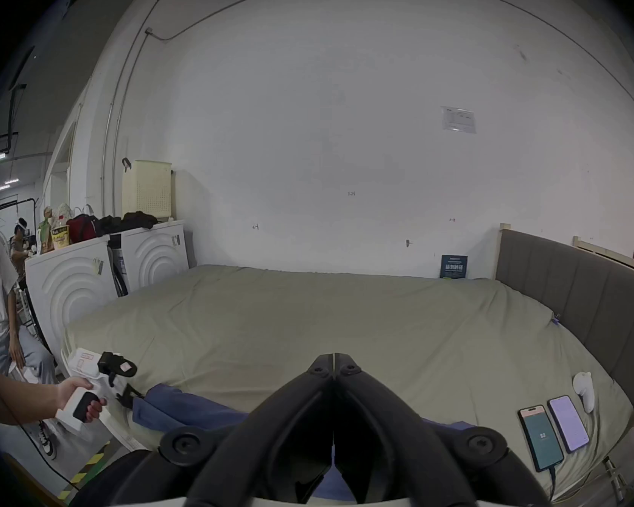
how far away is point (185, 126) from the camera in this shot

About 143.6 centimeters from the camera.

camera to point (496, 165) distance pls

Its depth is about 95.1 centimeters.

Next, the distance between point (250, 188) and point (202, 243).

I get 62.7 centimeters.

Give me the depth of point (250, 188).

139.3 centimeters.

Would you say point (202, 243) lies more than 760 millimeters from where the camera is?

Yes.

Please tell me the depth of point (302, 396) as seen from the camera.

I'd say 6.9 centimeters.

